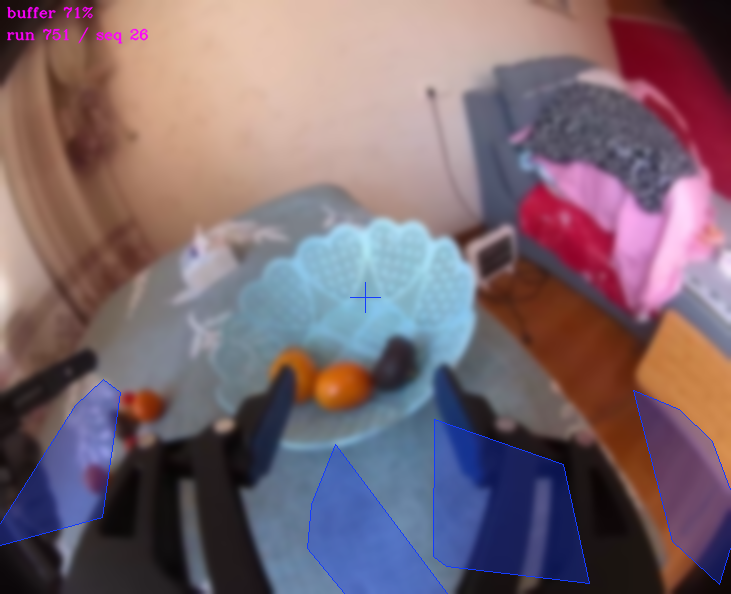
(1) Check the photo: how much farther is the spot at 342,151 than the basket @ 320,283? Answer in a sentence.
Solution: It's 830 millimeters farther away.
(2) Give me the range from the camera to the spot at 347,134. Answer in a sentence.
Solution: The depth is 1085 millimeters.
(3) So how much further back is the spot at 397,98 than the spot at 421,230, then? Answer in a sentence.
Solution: That's about 818 millimeters.
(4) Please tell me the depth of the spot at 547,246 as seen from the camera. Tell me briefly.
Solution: Estimated at 1088 millimeters.
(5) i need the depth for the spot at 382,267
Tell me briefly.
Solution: 273 millimeters from the camera.
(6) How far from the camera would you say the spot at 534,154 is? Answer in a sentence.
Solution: It's 979 millimeters away.
